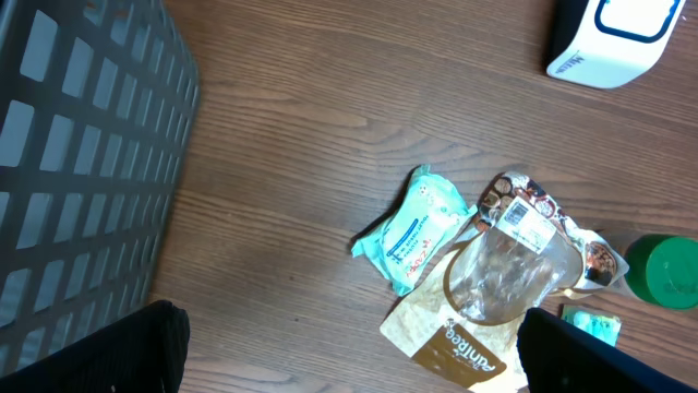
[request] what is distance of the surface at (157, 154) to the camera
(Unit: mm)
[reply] 286 mm
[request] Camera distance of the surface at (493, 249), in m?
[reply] 0.364 m
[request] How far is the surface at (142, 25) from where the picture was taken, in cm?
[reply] 20.9 cm
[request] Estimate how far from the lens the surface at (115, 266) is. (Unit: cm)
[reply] 25.3 cm
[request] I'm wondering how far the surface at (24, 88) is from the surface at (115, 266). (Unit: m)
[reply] 0.158 m
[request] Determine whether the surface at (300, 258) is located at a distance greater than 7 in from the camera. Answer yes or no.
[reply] Yes
